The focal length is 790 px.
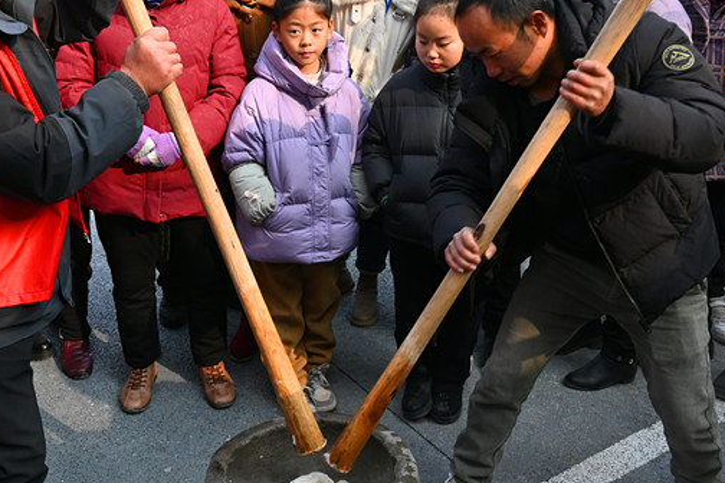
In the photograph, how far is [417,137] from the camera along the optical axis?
10.8 feet

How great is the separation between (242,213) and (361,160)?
22.6 inches

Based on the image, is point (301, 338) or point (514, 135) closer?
point (514, 135)

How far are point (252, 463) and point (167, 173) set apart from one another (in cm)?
133

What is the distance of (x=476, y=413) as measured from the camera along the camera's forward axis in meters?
2.80

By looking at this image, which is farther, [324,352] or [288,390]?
[324,352]

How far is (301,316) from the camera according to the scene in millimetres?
3584

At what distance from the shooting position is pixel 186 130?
205cm

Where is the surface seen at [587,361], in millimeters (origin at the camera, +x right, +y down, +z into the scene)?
(1068, 569, 3973)

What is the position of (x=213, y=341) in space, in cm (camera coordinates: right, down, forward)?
(-68, 45, 359)

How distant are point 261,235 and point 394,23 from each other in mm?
1295

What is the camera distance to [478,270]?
9.45ft

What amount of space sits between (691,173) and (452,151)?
765 millimetres

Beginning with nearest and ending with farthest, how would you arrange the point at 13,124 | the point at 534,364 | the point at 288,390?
1. the point at 13,124
2. the point at 288,390
3. the point at 534,364

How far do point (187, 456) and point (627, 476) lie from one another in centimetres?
171

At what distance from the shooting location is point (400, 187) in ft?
10.9

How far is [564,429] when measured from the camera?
136 inches

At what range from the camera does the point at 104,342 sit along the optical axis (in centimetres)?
408

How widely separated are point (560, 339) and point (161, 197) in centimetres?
163

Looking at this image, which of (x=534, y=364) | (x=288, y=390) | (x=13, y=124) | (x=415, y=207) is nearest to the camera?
(x=13, y=124)

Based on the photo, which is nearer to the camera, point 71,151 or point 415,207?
point 71,151

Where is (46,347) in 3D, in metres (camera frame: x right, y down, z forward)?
(-1.60, 0.54, 3.92)

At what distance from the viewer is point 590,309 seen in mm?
2674
